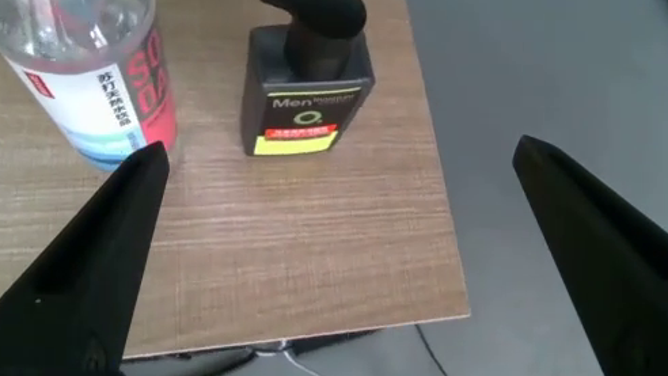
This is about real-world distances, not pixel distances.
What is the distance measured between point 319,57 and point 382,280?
0.541 feet

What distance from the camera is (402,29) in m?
0.372

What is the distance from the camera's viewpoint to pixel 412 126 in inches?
13.61

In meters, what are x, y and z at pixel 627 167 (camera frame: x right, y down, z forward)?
(0.835, -0.059, 1.323)

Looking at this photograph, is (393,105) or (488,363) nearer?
(393,105)

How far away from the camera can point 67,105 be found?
0.526 ft

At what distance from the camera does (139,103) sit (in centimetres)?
18.1

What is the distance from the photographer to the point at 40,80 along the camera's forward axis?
0.477ft

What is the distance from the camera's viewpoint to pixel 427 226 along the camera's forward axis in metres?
0.326

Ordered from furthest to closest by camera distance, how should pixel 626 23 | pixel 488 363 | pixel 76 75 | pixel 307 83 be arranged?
pixel 626 23, pixel 488 363, pixel 307 83, pixel 76 75

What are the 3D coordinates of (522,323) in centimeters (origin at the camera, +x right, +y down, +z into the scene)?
(45.7, 33.2, 112.7)

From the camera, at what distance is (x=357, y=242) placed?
31.0 centimetres

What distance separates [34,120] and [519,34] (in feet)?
4.552

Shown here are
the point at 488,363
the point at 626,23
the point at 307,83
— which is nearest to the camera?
the point at 307,83

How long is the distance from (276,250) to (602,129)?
52.87 inches

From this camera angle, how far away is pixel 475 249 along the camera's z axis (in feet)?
3.747

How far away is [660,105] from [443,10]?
2.408 ft

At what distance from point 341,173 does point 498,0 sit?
130.1cm

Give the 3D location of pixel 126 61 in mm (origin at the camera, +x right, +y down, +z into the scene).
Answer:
(-73, -45, 152)

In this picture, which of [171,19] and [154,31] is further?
[171,19]

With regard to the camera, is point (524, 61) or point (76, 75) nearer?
point (76, 75)

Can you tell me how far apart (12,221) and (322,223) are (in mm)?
193

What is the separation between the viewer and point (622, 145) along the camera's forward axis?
134.2 cm
